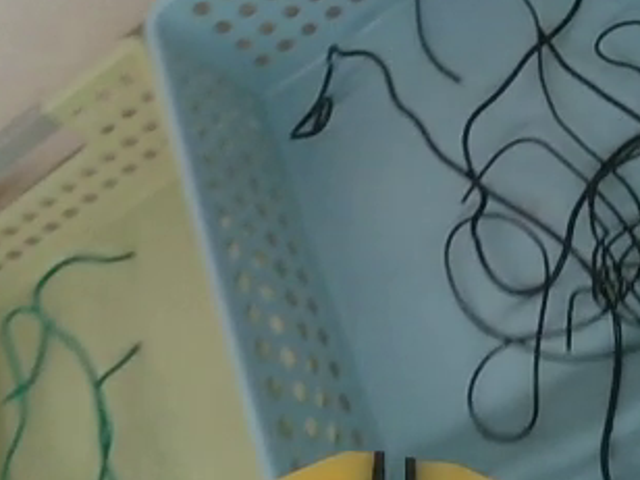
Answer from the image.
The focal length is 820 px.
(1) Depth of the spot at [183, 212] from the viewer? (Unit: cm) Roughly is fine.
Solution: 44
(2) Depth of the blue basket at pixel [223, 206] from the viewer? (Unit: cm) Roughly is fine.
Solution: 33
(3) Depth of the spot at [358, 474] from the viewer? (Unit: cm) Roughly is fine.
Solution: 9
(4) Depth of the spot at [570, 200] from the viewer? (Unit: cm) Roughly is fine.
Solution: 33
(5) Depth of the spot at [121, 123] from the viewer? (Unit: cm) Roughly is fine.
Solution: 41
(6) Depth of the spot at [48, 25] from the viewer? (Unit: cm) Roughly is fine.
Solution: 41
